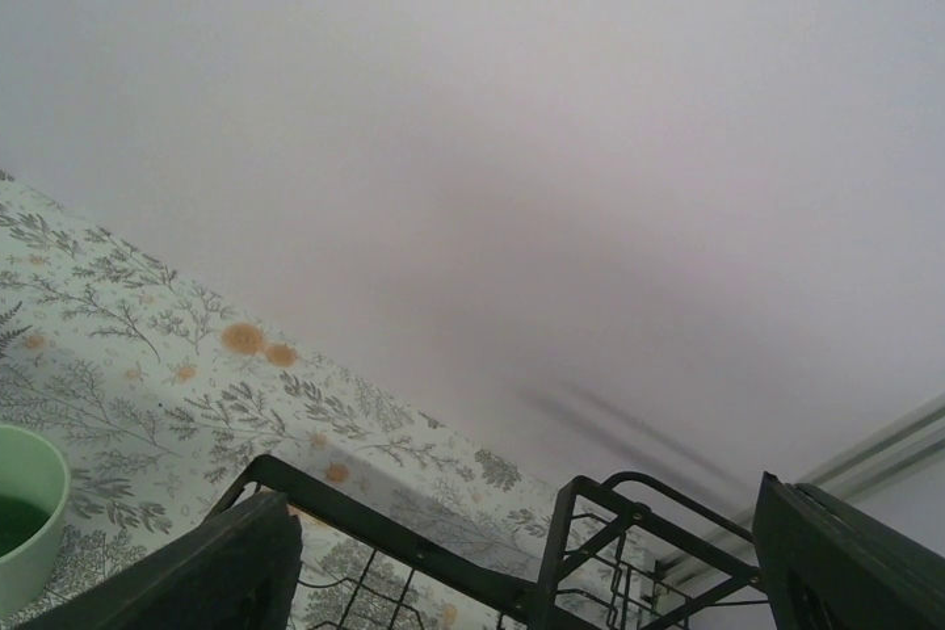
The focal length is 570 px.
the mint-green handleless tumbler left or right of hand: left
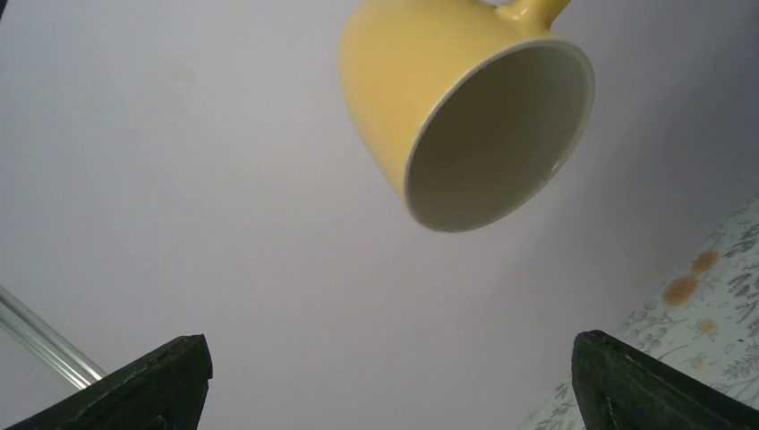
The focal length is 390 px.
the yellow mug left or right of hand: right
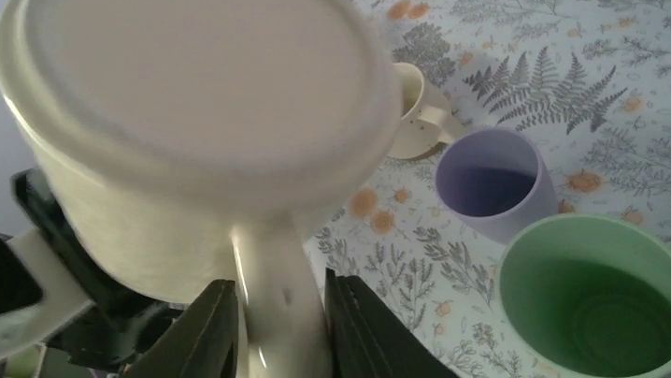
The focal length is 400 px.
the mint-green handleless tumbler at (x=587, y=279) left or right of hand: right
